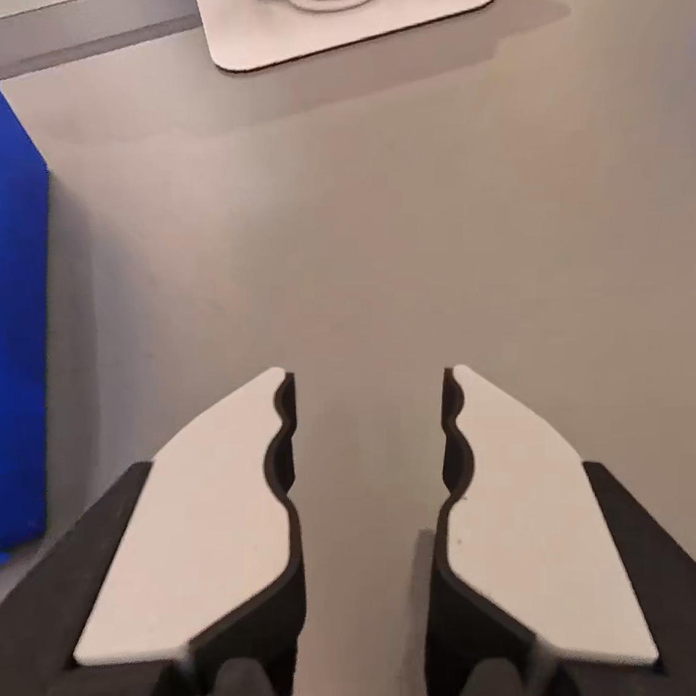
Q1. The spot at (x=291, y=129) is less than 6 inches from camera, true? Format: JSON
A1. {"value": false}

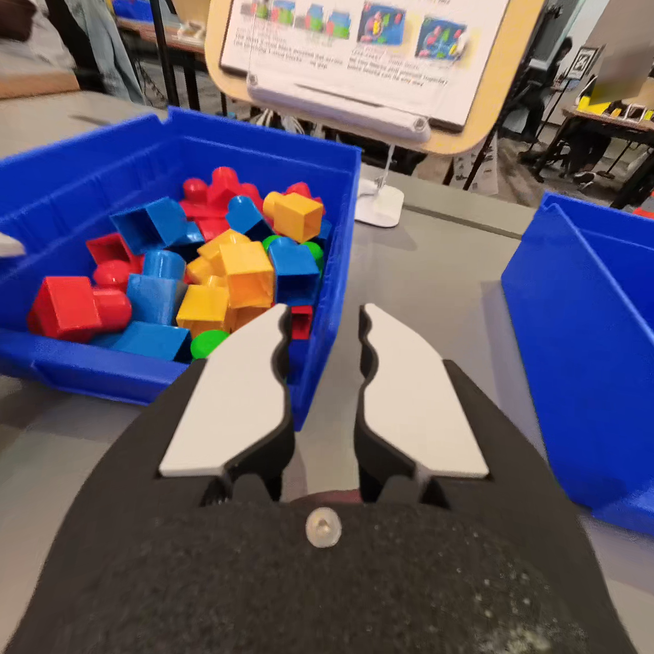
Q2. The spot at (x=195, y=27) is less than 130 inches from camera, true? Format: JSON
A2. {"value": true}

